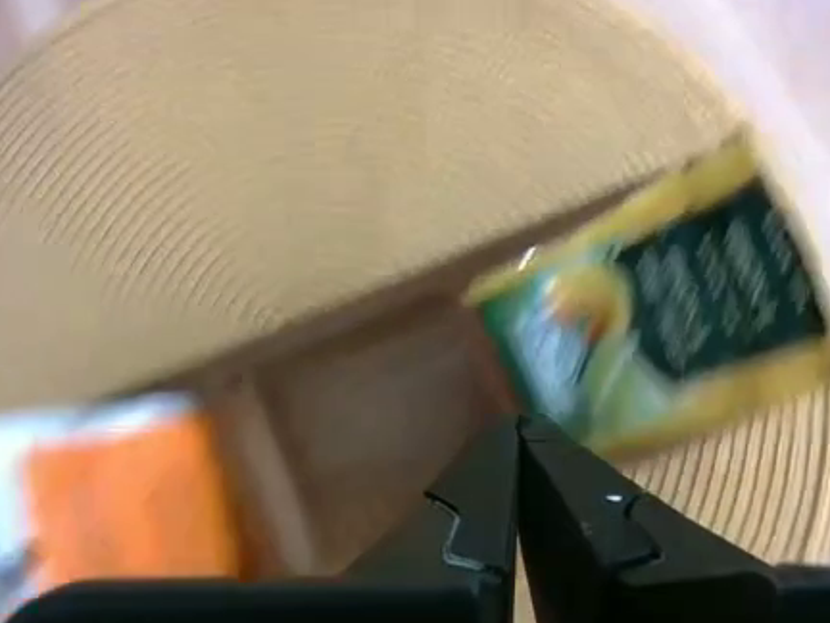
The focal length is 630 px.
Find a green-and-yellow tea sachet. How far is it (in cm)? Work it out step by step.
Location: (658, 323)
Edges: (521, 399), (808, 243)
Size in the image = √((808 - 521)² + (399 - 243)²) = 327 px
Actual size ≈ 9.7 cm
Depth = focal length · actual size / size in the image = 630 · 9.7 / 327 = 18.7 cm
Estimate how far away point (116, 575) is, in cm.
15.8
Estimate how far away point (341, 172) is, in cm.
25.1
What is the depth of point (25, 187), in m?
0.249
